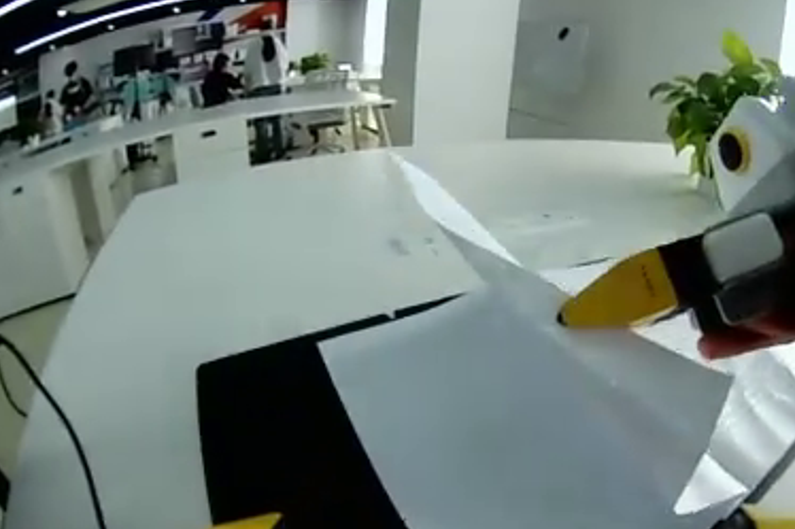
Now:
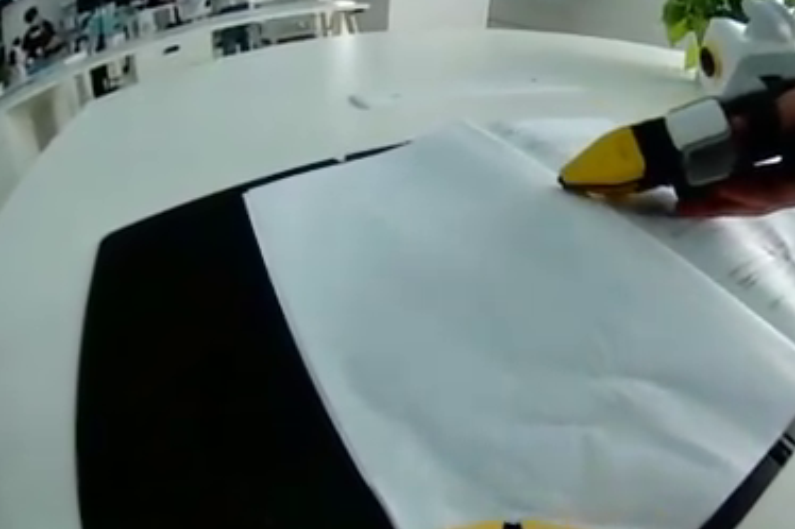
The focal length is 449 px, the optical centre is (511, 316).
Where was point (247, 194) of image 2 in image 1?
[321, 344]
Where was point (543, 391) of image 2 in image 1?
[539, 512]
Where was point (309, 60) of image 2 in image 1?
[346, 183]
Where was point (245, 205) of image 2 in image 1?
[321, 355]
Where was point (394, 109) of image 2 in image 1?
[429, 257]
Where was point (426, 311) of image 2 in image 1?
[464, 456]
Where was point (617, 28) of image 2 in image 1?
[629, 128]
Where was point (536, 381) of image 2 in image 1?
[535, 505]
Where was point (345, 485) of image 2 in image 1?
out of view
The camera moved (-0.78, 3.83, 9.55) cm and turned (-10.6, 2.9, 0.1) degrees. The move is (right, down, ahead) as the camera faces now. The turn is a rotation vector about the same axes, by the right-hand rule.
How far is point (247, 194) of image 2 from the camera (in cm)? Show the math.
In image 1: (321, 344)
Lens distortion: too large to triangulate
Estimated depth ≈ 24.7 cm
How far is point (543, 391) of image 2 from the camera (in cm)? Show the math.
In image 1: (539, 512)
Lens distortion: too large to triangulate
Estimated depth ≈ 16.0 cm
